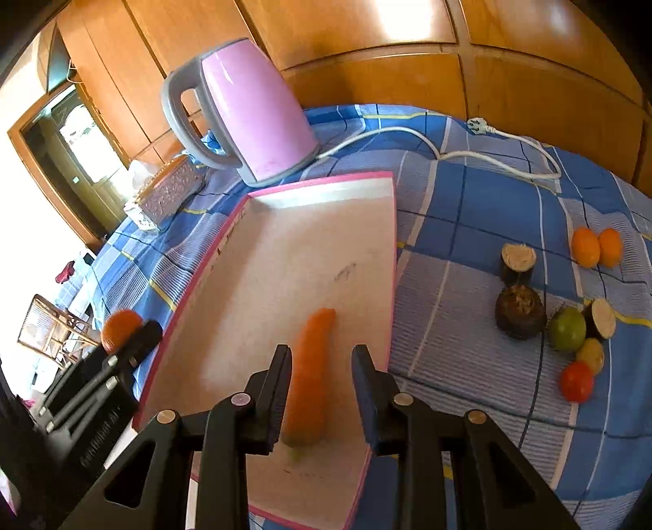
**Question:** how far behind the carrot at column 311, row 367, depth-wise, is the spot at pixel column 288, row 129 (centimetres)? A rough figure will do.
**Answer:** 16cm

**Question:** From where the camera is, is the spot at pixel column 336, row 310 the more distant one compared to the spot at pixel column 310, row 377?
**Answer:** yes

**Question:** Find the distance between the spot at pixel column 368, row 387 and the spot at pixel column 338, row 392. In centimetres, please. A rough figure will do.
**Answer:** 7cm

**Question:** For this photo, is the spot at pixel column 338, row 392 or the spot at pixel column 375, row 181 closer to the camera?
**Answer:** the spot at pixel column 338, row 392

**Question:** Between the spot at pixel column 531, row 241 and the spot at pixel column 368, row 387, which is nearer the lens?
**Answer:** the spot at pixel column 368, row 387

